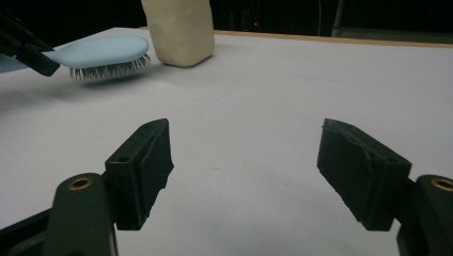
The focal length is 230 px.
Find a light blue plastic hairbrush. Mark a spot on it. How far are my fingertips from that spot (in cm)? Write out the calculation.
Where the fingertips would meet: at (244, 141), depth ≈ 11.2 cm
Light blue plastic hairbrush: at (103, 58), depth ≈ 30.6 cm
Forward = object depth - fingertip depth = 30.6 - 11.2 = 19.4 cm
Right of the fingertips ≈ -17.2 cm
Down from the fingertips ≈ -9.9 cm
Straight-line distance = √(forward² + right² + down²) = √(19.4² + (-17.2)² + (-9.9)²) = 27.8 cm
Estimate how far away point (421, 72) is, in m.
0.283
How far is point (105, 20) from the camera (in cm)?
127.7
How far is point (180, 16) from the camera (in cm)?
31.2
